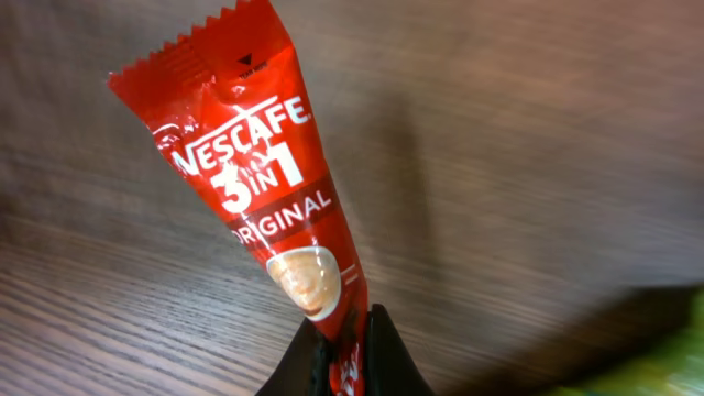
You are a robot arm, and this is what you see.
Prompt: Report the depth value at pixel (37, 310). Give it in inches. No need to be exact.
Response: 7 in

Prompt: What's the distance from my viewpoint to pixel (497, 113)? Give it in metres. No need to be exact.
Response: 0.12 m

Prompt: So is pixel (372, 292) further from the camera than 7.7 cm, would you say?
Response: yes

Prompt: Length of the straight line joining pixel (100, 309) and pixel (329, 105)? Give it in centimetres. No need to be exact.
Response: 14 cm

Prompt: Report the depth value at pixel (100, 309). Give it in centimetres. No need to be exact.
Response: 16 cm

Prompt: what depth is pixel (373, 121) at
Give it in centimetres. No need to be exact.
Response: 13 cm

